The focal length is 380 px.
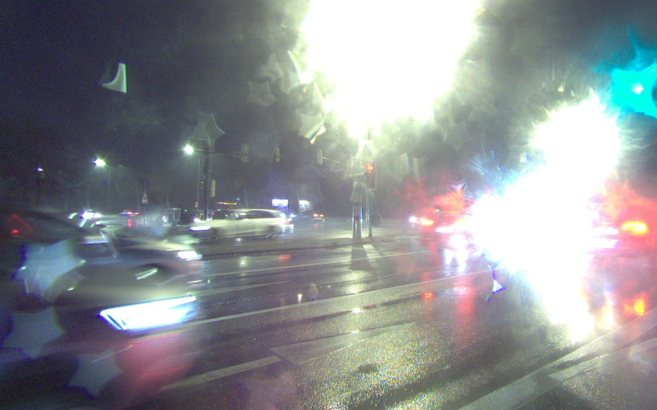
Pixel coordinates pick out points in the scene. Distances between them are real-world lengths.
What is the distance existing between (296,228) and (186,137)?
1149 centimetres

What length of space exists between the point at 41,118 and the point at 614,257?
1906 inches

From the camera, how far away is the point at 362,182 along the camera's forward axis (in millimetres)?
17213

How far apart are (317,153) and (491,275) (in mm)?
26587

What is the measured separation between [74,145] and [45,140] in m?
2.08

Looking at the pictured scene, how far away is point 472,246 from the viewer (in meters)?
10.6

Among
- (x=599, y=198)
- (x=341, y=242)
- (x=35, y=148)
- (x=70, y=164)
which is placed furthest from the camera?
(x=70, y=164)

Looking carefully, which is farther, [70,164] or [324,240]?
[70,164]

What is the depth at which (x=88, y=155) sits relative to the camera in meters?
35.4

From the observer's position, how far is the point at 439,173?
4802cm

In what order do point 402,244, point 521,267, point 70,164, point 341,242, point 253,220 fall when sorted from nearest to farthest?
point 521,267 → point 402,244 → point 341,242 → point 253,220 → point 70,164

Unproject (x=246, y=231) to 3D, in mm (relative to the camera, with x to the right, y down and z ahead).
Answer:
(-3806, 1192, 17791)

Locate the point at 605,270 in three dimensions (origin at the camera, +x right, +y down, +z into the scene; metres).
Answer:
(6.18, 1.41, 8.36)

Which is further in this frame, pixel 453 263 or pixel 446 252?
pixel 446 252

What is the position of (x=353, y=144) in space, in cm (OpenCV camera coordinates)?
(117, -267, 1754)

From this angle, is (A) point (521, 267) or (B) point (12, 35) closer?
(B) point (12, 35)

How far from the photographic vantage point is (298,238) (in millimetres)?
16068

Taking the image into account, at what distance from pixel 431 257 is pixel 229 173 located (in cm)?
5470

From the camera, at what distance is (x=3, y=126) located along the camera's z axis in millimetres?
26831

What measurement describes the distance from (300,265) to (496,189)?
6215 mm

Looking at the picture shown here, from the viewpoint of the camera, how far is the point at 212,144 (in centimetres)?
2696

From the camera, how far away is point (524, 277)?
774cm

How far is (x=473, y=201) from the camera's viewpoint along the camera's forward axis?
11251 millimetres
